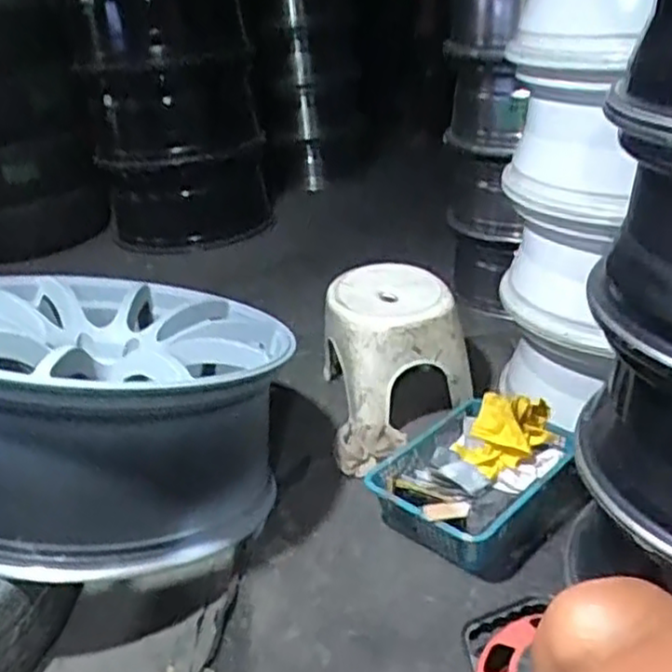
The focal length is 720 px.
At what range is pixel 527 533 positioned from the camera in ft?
3.38

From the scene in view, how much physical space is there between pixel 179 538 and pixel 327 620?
0.23m

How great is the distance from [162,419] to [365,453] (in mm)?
463

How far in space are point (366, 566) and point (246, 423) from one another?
0.28 meters

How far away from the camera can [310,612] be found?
3.323 ft

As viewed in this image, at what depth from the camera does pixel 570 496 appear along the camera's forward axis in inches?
44.66

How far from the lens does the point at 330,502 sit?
1.21 metres

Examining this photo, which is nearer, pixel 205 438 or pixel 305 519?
pixel 205 438

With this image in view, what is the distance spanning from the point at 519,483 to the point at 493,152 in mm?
762

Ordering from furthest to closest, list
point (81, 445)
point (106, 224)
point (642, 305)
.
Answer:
point (106, 224)
point (81, 445)
point (642, 305)

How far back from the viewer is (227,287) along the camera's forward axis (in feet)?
8.65

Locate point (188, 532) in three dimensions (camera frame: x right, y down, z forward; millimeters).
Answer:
(-206, 275, 1005)

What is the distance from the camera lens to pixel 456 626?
950mm

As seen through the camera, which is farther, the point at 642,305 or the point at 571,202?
the point at 571,202

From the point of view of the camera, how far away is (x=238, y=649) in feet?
3.18

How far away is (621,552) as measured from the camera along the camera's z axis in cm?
102.8

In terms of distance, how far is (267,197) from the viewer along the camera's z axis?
2.75 m

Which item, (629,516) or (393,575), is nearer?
(629,516)

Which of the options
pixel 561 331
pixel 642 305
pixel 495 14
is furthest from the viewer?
pixel 495 14

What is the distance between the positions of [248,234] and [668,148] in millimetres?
2103

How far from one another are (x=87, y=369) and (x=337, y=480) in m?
0.47

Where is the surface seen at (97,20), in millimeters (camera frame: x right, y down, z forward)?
(-732, -968, 2208)

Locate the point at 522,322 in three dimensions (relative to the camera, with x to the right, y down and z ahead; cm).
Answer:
(33.7, -2.4, 130.1)
